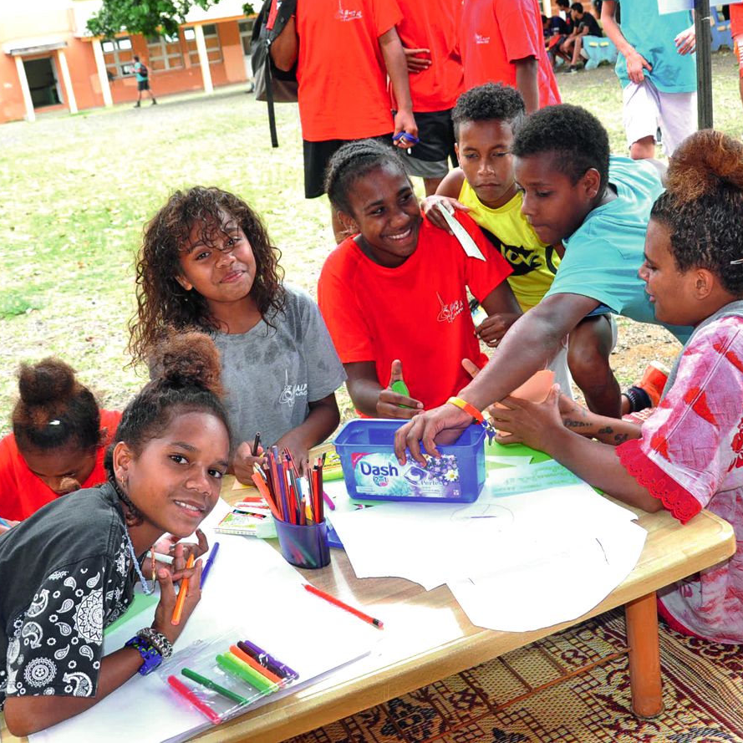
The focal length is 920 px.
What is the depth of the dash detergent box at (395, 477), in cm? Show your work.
Opposite edges: (335, 451), (485, 455)
Real size across the line of sight ≈ 29.4 cm
Apparent size = √((485 - 335)² + (455 - 451)²) = 150 px
Distance = focal length × real size / apparent size = 920 × 29.4 / 150 = 180.3 cm
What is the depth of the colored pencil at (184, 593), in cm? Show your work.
Opposite edges: (192, 555), (174, 625)
Real size across the line of sight ≈ 11.7 cm
Apparent size = √((192 - 174)² + (625 - 555)²) = 72 px
Distance = focal length × real size / apparent size = 920 × 11.7 / 72 = 149.5 cm
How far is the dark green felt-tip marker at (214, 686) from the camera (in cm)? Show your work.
Opposite edges: (181, 670), (246, 703)
Real size across the line of sight ≈ 10.5 cm
Apparent size = √((246 - 181)² + (703 - 670)²) = 73 px
Distance = focal length × real size / apparent size = 920 × 10.5 / 73 = 132.3 cm
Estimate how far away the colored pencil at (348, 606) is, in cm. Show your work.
Opposite edges: (303, 585), (383, 627)
Real size across the line of sight ≈ 14.7 cm
Apparent size = √((383 - 303)² + (627 - 585)²) = 90 px
Distance = focal length × real size / apparent size = 920 × 14.7 / 90 = 150.3 cm
